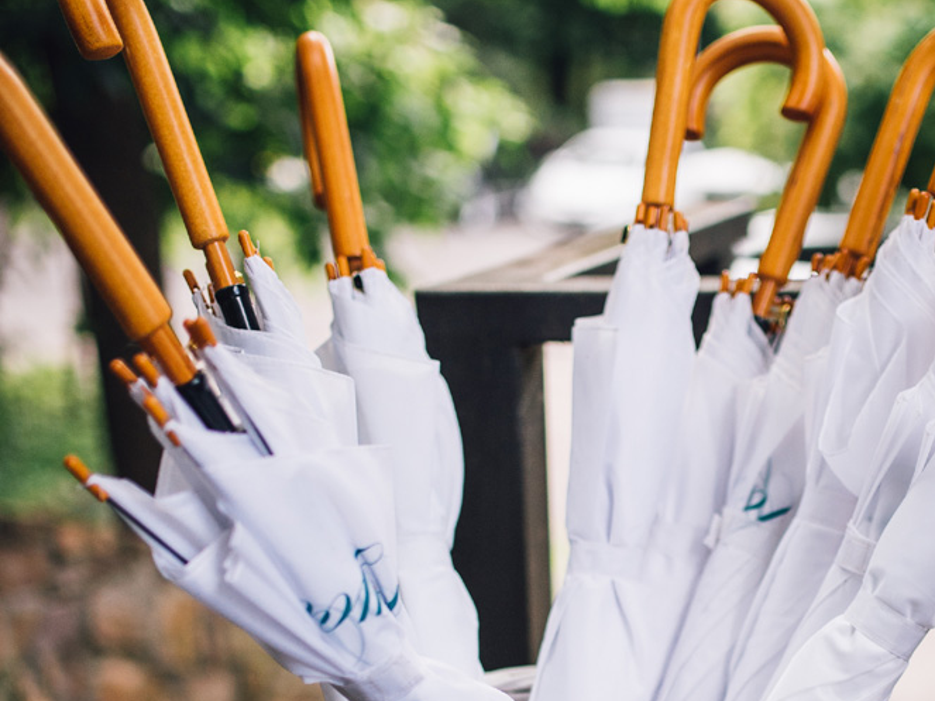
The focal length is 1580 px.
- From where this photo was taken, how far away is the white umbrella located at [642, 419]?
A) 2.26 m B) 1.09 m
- B
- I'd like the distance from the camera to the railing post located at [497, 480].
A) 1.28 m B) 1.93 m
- A
